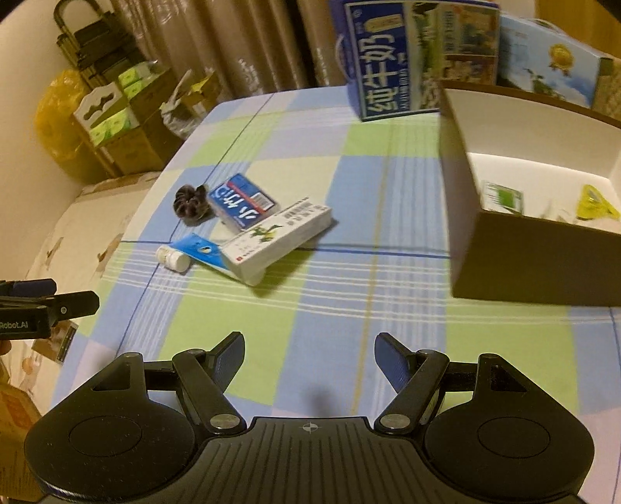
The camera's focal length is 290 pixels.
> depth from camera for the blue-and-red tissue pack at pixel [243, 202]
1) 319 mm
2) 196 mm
1
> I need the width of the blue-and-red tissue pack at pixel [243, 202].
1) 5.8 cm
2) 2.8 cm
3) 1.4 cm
1
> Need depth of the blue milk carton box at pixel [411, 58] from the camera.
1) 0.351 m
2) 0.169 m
1
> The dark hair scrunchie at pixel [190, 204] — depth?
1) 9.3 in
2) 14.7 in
2
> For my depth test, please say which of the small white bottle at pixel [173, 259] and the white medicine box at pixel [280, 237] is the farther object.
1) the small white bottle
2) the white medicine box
1
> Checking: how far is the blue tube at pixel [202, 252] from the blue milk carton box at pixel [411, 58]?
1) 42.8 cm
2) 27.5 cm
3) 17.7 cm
1
